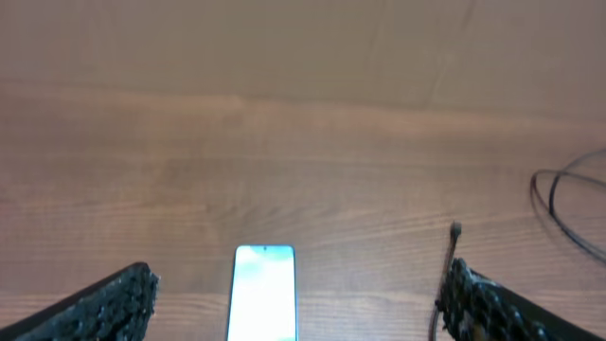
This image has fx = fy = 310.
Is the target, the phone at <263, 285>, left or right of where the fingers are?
Left.
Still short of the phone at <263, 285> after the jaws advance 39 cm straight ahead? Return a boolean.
False
